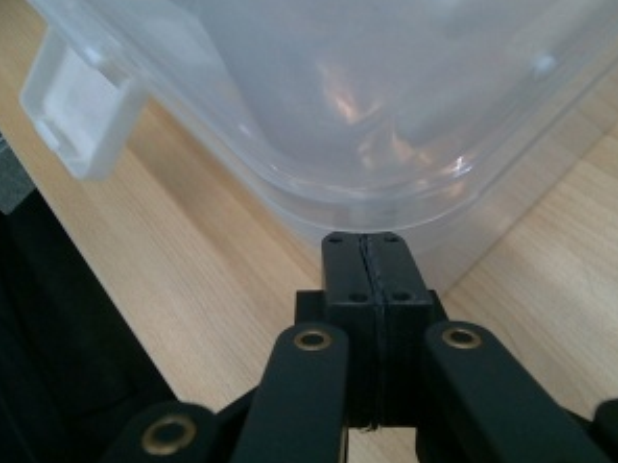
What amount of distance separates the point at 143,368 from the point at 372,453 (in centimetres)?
15.7

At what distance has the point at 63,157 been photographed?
0.622ft

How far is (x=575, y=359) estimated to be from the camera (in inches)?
6.97

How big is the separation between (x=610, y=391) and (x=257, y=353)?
0.473 feet

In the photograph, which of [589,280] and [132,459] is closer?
[132,459]

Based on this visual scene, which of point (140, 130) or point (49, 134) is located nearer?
point (49, 134)

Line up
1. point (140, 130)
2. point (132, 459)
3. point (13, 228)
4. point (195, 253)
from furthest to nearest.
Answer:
point (13, 228)
point (140, 130)
point (195, 253)
point (132, 459)

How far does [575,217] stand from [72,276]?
11.74 inches

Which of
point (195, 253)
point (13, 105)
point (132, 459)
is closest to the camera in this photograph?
point (132, 459)

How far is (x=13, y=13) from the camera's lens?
0.36 metres

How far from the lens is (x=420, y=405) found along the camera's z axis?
77 millimetres

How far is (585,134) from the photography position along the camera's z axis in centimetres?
20.2

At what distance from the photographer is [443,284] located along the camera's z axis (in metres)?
0.20

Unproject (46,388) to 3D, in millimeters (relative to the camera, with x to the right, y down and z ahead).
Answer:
(-142, 86, 250)

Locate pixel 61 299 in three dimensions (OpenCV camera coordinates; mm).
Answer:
(-159, 44, 296)

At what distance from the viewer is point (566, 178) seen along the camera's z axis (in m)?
0.21

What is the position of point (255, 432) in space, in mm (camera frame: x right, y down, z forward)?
(-6, 23, 52)

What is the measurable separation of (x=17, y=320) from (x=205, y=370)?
0.14 meters

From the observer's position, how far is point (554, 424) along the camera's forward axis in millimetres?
51

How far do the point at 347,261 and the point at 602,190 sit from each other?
167mm

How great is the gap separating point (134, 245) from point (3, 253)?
0.14m

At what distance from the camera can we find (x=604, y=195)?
200mm
